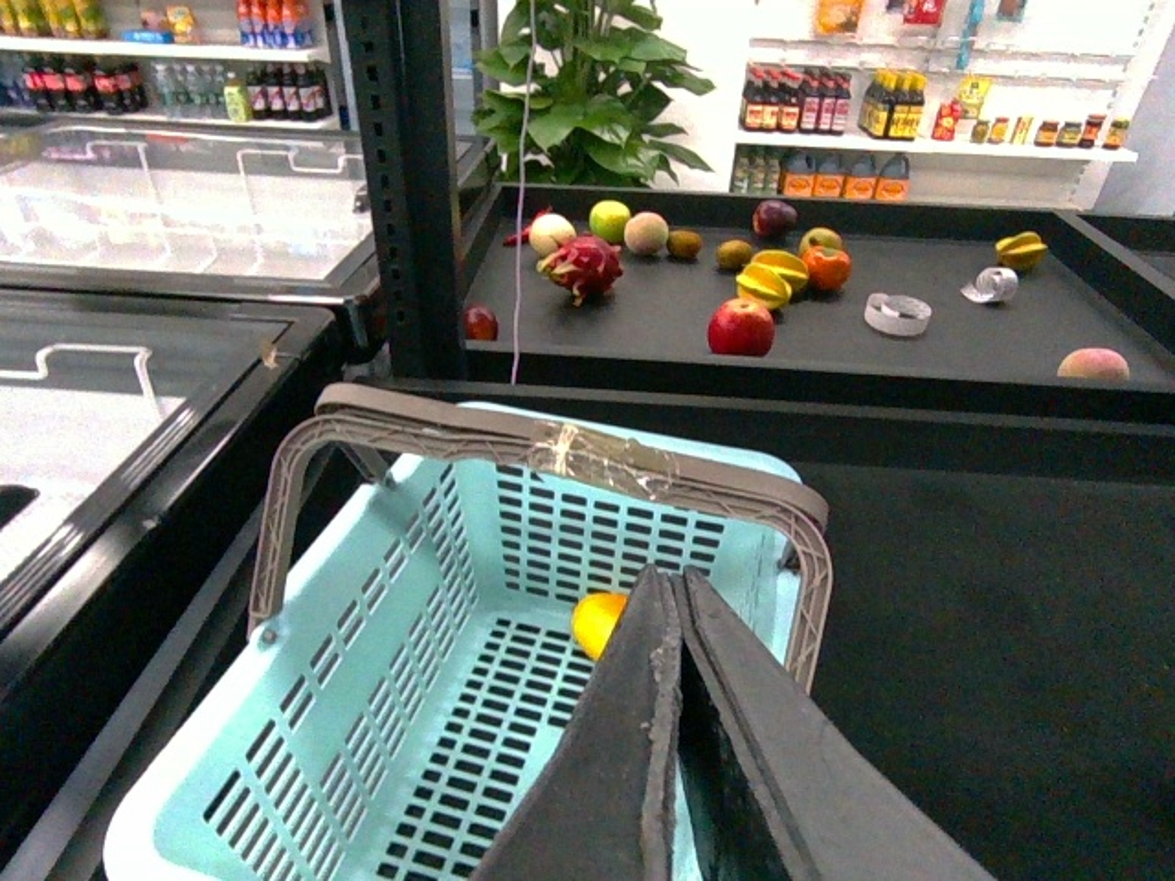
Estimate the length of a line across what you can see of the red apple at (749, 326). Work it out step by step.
Physical size ≈ 9.1 cm
Endpoints: (709, 324), (774, 328)
Size in the image = √((774 - 709)² + (328 - 324)²) = 65 px
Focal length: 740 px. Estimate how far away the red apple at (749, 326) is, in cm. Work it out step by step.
Distance = focal length · physical size / size in the image = 740 · 9.1 / 65 = 103.6 cm
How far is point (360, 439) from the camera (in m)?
0.366
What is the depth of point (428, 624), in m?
0.562
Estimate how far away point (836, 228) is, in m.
1.528
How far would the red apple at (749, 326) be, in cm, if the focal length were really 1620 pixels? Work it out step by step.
Distance = focal length · physical size / size in the image = 1620 · 9.1 / 65 = 226.8 cm
